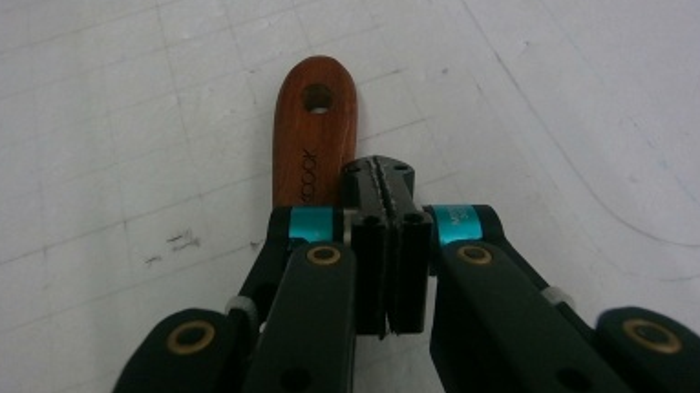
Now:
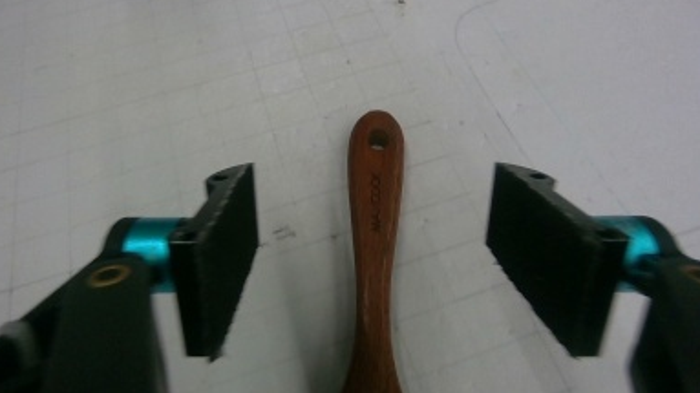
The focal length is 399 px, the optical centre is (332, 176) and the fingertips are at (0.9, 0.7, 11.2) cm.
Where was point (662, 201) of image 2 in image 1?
out of view
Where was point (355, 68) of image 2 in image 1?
[296, 0]
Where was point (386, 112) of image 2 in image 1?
[331, 58]
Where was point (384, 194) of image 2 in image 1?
[322, 181]
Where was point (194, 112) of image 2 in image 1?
[71, 69]
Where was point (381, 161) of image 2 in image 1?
[318, 131]
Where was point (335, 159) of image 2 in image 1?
[261, 131]
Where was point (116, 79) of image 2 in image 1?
out of view
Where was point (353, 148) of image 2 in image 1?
[280, 113]
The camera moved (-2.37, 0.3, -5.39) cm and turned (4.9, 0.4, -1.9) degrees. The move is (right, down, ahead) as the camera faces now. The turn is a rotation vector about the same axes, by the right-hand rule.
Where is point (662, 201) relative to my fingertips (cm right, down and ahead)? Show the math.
In image 1: out of view, so can't triangulate
Estimated depth ≈ 16.5 cm
Right of the camera ≈ 13.8 cm
Down from the camera ≈ 1.1 cm
Offset = (right, down, depth) - fingertips = (13.8, 1.1, 16.5) - (0.9, 0.7, 11.2) = (12.9, 0.4, 5.3) cm
Between the fingers? no
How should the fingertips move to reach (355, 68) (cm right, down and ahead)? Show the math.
In image 1: (296, 0)
Lens distortion: small
Without the rotation = (296, 0) rotated by (-4.9, -0.4, 1.9) degrees = (300, 38)
Shift in x = 300 - 355 = -55 px
Pixels from centre = 300 - 332 = -32 px
Depth = (focal length × move right - pixels from centre × move ahead) / shift = (399 × (-2.37) - (-32) × (-5.39)) / (-55) = (-945.63 - 172.48) / (-55) = -1118.11 / (-55) = 20.3 cm
Right of the camera = (x - centre x) × depth / focal length = (355 - 332) × 20.3 / 399 = 1.2 cm
Down from the camera = (y - centre y) × depth / focal length = (68 - 176) × 20.3 / 399 = -5.5 cm
Offset = (right, down, depth) - fingertips = (1.2, -5.5, 20.3) - (0.9, 0.7, 11.2) = (0.3, -6.2, 9.1) cm
Between the fingers? no
